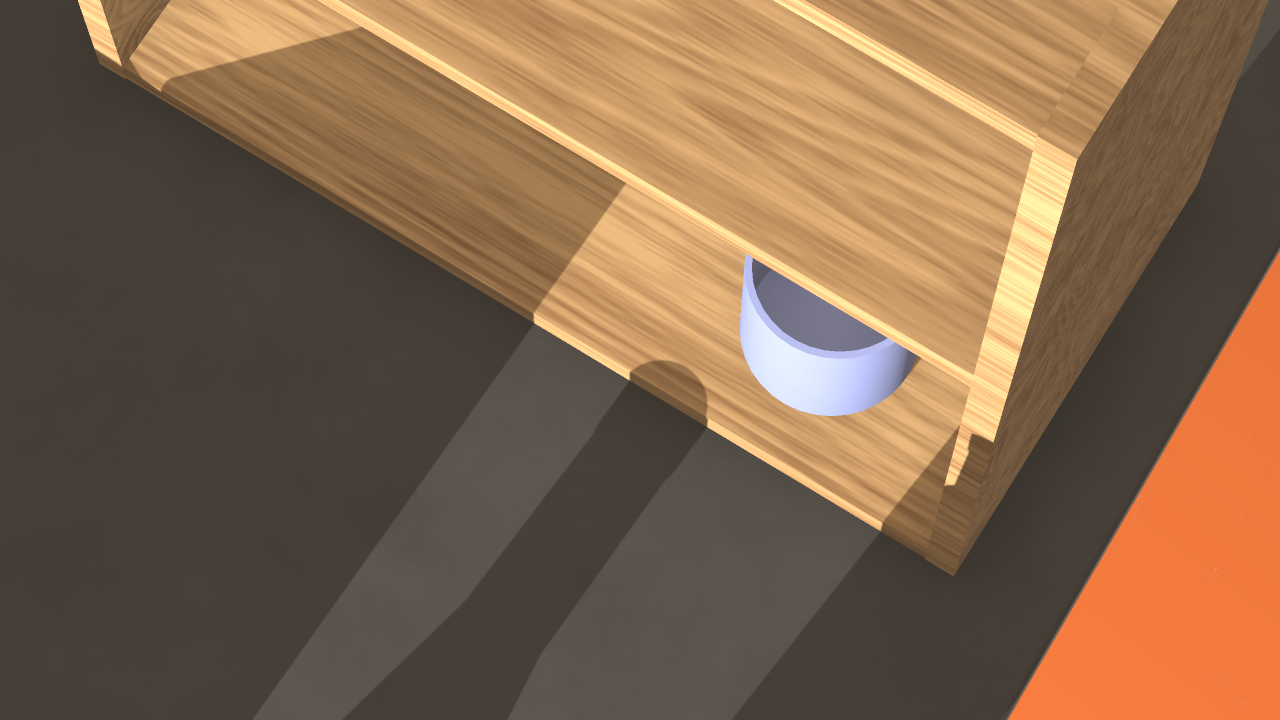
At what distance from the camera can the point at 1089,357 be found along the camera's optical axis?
1.73 m

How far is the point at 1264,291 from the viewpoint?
269.5 cm

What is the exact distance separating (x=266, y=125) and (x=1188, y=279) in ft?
1.28

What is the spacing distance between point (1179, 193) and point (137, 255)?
1.423 ft

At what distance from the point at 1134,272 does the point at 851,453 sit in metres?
0.14

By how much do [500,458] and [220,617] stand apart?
5.20 inches

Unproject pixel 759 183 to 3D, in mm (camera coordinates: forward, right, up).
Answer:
(1479, 42, 63)

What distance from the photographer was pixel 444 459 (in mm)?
1717

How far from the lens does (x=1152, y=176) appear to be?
1.51m

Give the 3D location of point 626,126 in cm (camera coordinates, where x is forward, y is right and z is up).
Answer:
(148.5, -0.5, 8.3)

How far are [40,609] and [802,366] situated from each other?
12.93 inches

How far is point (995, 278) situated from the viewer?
1468 mm

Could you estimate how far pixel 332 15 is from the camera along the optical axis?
1.76m

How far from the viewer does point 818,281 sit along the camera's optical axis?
4.816ft

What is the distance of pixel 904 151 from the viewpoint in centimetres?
148.2

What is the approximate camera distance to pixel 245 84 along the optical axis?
68.93 inches

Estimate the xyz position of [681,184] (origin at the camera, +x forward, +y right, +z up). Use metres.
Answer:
(1.478, 0.015, 0.062)

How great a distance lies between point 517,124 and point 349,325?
4.34 inches
